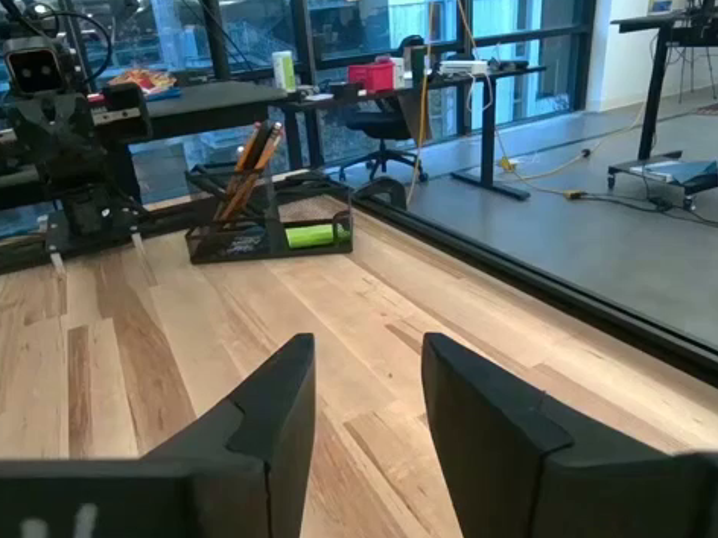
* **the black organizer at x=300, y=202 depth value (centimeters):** 76.4
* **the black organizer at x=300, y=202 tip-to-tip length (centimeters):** 22.4
